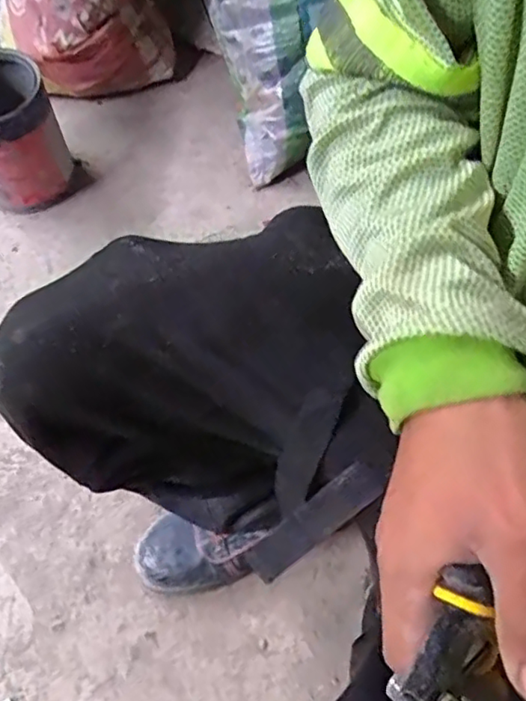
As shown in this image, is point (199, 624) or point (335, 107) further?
point (199, 624)

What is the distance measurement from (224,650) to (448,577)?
21.78 inches

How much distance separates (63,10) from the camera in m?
0.944

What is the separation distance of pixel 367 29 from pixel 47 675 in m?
0.729

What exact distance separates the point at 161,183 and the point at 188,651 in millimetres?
717

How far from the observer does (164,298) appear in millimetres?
424

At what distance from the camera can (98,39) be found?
970 mm

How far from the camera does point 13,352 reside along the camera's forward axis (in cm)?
38.8

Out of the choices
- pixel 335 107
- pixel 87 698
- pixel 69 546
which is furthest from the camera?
pixel 69 546

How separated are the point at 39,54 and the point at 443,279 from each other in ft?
3.117

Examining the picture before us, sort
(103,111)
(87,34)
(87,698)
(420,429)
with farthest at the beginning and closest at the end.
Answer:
(103,111)
(87,34)
(87,698)
(420,429)

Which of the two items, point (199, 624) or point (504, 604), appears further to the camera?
point (199, 624)

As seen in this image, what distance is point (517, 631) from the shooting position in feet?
0.733

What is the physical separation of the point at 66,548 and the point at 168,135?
0.712 m

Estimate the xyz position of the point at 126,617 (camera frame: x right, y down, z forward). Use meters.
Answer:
(-0.164, 0.318, 0.725)

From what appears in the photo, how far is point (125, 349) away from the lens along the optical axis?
1.299 feet

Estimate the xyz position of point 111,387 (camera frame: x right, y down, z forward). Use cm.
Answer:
(-10.0, 2.4, 39.1)

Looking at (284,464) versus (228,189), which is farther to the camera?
(228,189)

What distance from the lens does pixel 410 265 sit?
27.1cm

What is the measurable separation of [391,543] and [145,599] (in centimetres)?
56.5

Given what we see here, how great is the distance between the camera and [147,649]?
0.711 meters

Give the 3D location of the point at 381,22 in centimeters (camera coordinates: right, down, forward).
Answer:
(6.0, -16.6, 29.6)

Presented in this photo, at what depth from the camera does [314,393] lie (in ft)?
1.280
